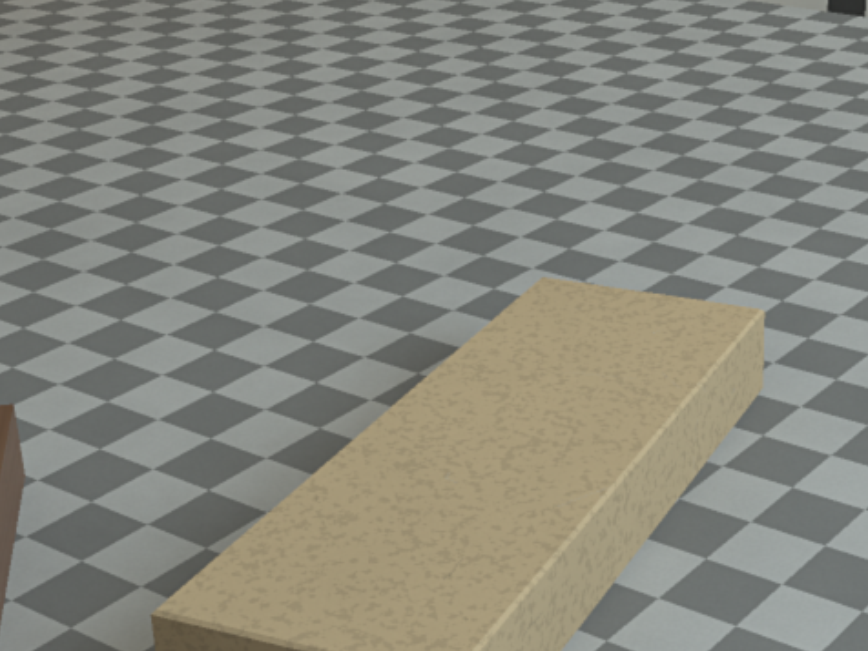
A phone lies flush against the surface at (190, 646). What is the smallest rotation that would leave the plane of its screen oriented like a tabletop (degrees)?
90°
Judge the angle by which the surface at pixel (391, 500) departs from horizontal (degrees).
0°
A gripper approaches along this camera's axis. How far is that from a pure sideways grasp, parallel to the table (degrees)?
24°
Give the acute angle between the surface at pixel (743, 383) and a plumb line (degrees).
0°
